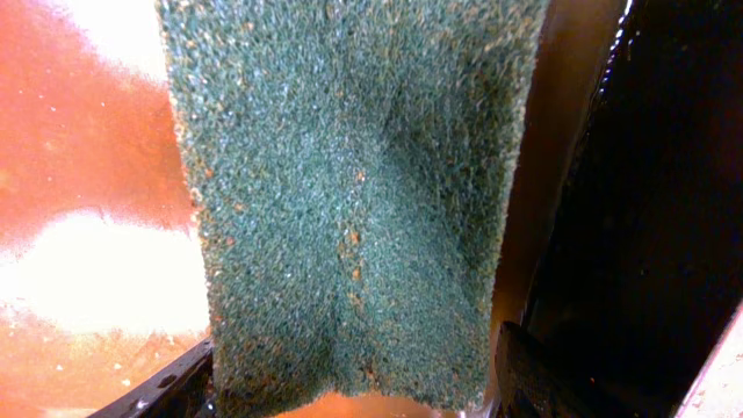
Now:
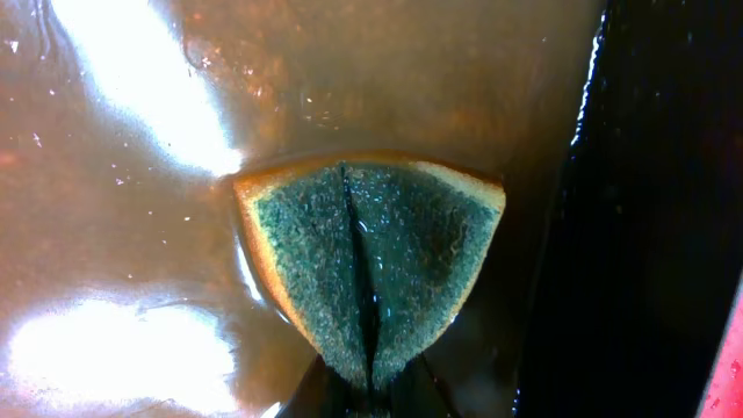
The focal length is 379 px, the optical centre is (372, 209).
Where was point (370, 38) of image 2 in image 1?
out of view
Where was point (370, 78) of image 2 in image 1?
out of view
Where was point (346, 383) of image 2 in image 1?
on the gripper
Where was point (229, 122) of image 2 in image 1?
out of view
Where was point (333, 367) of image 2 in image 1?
on the gripper
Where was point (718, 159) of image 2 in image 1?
on the gripper
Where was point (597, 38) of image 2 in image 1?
out of view
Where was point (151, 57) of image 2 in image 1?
out of view
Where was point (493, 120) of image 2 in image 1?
out of view
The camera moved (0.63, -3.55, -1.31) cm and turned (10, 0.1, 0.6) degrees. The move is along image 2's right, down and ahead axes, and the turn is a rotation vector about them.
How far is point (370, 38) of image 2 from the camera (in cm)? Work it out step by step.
Same point in image 1: out of view, so can't triangulate
Depth ≈ 8.5 cm
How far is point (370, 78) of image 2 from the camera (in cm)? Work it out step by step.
Same point in image 1: out of view, so can't triangulate
Depth ≈ 8.7 cm
